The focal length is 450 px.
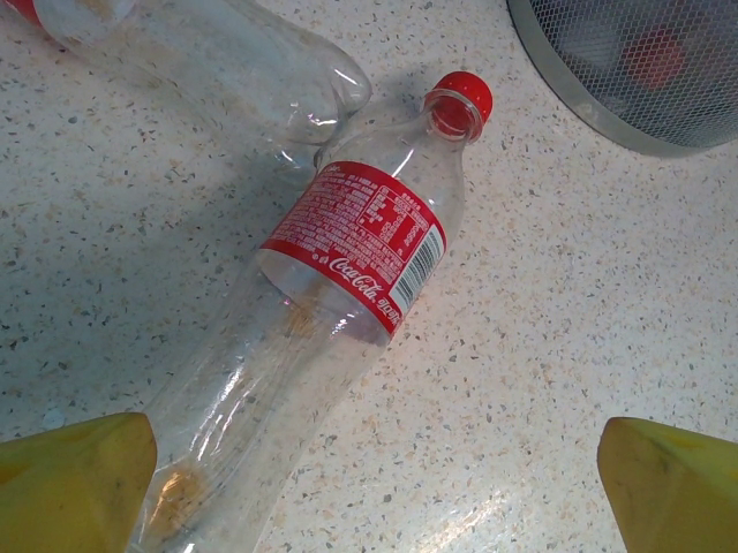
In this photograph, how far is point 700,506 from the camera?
0.066 meters

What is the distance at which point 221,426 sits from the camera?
0.603 ft

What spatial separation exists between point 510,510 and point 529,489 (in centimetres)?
1.5

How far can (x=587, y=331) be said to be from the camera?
0.821ft

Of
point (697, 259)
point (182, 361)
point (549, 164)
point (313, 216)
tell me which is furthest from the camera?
point (697, 259)

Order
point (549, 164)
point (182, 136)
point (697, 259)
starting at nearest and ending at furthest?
point (182, 136)
point (549, 164)
point (697, 259)

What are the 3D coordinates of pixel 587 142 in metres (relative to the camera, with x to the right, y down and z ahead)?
(0.139, -0.085, 0.283)

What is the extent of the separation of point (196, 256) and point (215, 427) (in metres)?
0.073

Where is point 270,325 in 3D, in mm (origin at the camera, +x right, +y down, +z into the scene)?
(-44, 22, 199)

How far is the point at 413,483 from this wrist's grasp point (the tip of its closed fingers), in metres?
0.126

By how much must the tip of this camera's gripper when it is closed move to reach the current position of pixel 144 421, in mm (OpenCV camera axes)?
(-47, -4, -2)

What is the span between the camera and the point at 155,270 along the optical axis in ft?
0.621

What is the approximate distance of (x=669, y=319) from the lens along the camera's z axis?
0.270 m

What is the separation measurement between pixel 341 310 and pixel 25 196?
0.141 meters

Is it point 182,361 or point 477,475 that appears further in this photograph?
point 477,475

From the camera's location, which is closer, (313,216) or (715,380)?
(313,216)

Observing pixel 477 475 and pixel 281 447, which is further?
pixel 477 475

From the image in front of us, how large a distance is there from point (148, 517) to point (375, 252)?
0.133 m

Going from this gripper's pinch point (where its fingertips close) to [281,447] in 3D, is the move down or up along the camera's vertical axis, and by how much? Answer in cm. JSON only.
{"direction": "down", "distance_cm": 3.8}

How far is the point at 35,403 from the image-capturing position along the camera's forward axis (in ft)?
0.545

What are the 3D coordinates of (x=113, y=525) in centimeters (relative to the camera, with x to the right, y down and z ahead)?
(-4.7, 4.6, 8.1)

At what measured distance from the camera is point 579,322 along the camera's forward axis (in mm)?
250

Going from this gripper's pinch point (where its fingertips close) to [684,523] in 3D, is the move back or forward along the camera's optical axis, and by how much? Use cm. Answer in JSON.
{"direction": "back", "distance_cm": 2.4}

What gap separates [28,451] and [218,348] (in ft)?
0.386

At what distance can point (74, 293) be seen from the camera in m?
0.178

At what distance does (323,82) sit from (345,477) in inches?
6.46

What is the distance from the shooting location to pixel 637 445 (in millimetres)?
80
